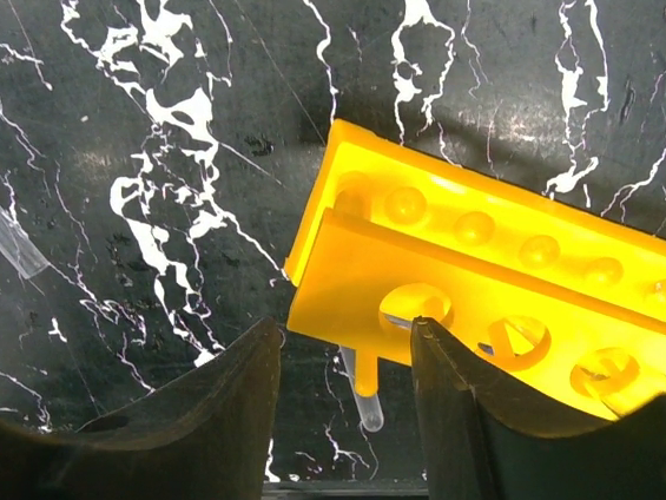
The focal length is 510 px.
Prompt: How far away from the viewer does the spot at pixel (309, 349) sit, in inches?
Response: Close to 10.9 in.

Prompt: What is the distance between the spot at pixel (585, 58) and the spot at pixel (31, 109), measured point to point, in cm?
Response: 22.8 cm or so.

